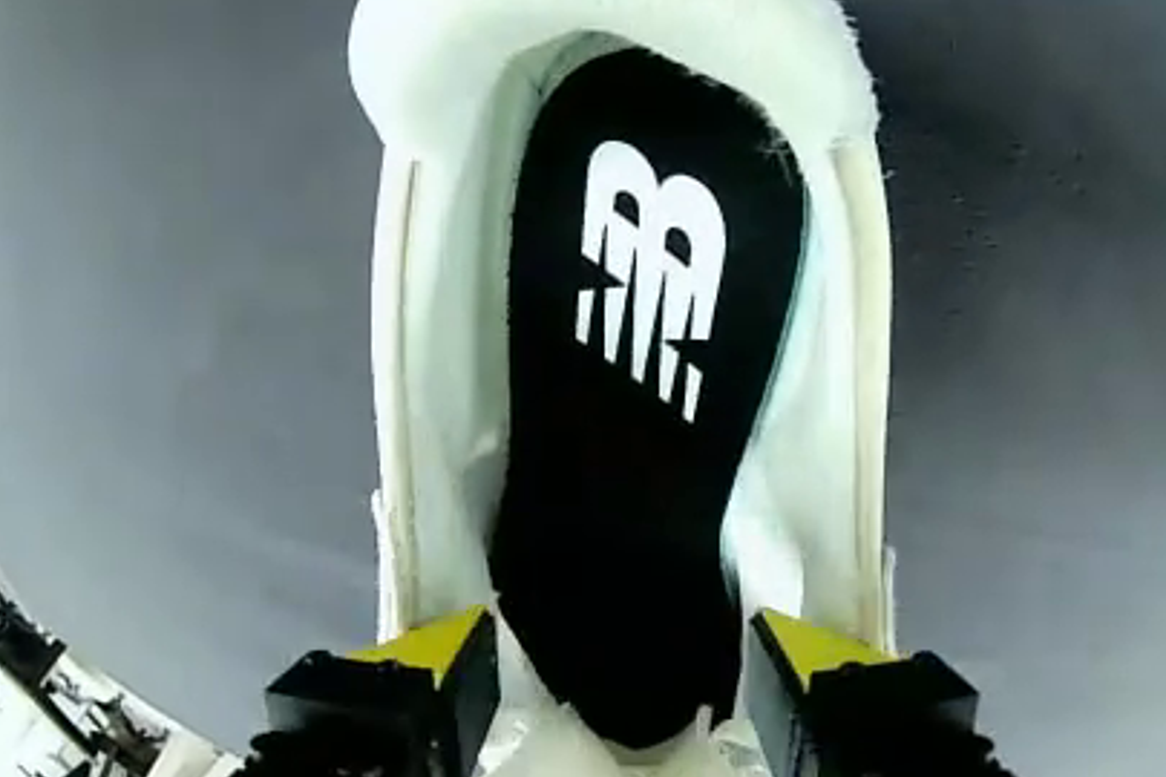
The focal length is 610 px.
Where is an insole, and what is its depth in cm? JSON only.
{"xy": [660, 200], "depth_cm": 11.3}
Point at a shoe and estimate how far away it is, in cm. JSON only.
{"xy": [629, 271], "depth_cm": 12.1}
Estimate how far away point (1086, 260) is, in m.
0.14
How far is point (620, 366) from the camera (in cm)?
13.2
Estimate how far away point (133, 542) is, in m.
0.27
